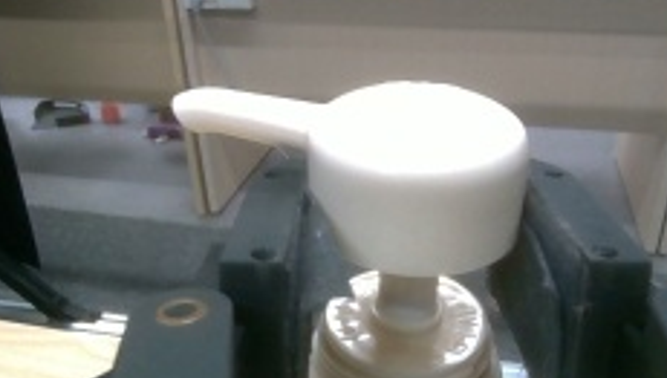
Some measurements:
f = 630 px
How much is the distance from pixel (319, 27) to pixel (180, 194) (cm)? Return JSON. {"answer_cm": 74.1}
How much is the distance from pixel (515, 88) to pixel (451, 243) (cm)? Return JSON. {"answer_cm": 144.7}
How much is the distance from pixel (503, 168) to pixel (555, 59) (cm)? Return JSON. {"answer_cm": 142.3}
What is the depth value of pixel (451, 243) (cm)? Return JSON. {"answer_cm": 8.2}
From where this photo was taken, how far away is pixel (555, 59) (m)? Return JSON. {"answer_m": 1.390}
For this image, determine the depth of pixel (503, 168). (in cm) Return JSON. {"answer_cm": 8.2}
